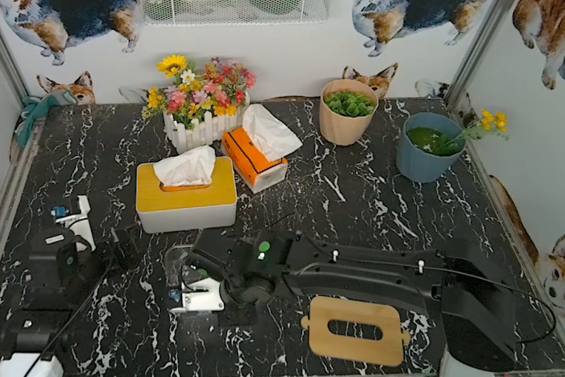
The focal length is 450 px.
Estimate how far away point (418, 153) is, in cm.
98.7
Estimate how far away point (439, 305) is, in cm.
45.8
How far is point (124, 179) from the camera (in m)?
1.08
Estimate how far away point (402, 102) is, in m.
1.25
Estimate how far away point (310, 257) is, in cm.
55.0
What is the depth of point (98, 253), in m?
0.70
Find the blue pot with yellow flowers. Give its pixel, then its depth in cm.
(431, 144), 105.1 cm
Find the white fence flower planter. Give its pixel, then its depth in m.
(198, 104), 1.035 m
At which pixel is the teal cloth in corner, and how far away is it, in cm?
(34, 106), 120.9 cm
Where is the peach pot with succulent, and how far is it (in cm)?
(347, 106), 104.5 cm
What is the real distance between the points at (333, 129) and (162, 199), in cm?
45.3
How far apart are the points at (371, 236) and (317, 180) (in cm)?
17.8
